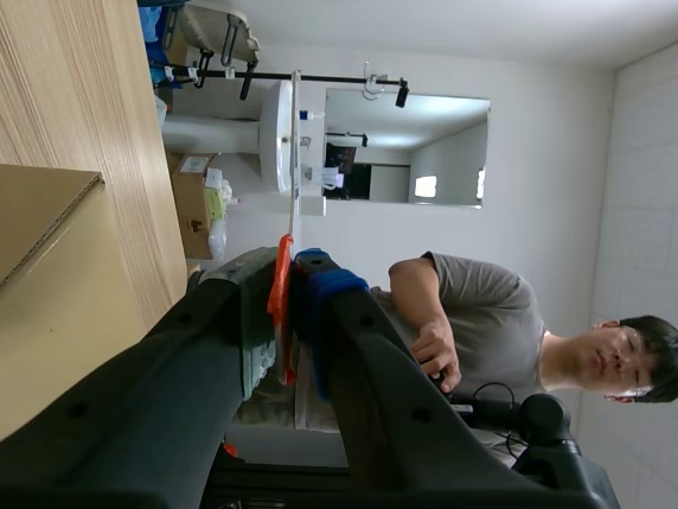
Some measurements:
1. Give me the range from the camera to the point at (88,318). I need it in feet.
Roughly 0.5 ft from the viewpoint.
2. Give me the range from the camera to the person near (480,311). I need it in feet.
Roughly 3.4 ft from the viewpoint.
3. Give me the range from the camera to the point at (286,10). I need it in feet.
Roughly 5.9 ft from the viewpoint.
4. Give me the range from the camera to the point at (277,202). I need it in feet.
Roughly 7.3 ft from the viewpoint.
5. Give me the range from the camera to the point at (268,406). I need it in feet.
Roughly 3.2 ft from the viewpoint.
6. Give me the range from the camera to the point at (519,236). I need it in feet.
Roughly 7.5 ft from the viewpoint.
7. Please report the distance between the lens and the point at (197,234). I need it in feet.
Looks like 6.8 ft.
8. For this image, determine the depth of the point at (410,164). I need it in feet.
About 7.9 ft from the camera.
